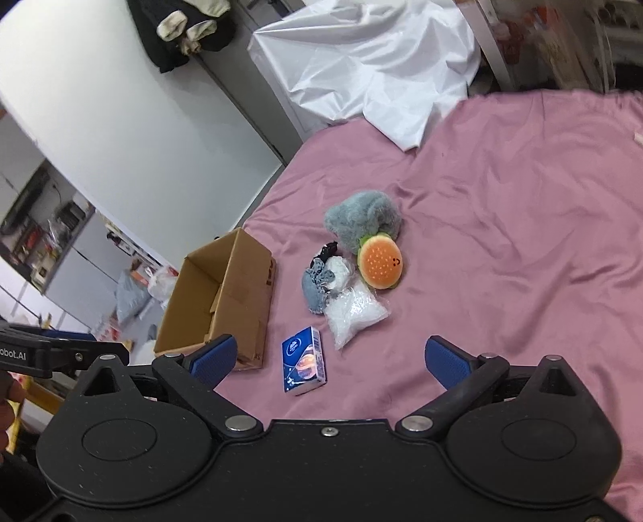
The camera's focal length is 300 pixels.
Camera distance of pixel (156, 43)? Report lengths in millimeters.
938
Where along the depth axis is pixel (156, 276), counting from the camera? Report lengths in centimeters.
137.8
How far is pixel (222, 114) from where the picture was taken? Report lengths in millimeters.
1479
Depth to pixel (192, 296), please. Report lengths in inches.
19.8
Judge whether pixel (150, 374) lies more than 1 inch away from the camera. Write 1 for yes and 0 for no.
1
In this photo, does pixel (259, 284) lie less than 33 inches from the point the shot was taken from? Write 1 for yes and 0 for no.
1
